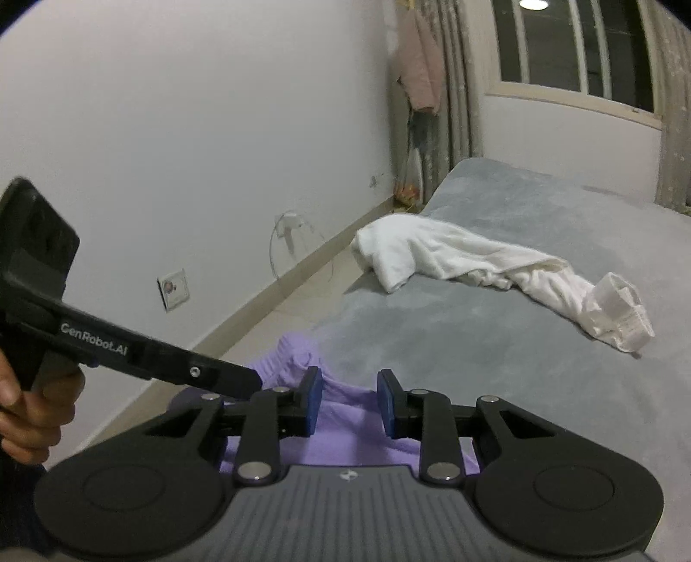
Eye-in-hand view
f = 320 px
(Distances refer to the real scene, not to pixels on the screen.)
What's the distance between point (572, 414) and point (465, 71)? About 87.8 in
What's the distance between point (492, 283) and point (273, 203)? About 37.7 in
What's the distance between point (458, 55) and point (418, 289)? About 82.3 in
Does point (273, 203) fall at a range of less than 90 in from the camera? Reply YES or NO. YES
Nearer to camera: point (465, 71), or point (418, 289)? Point (418, 289)
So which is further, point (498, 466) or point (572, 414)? Point (572, 414)
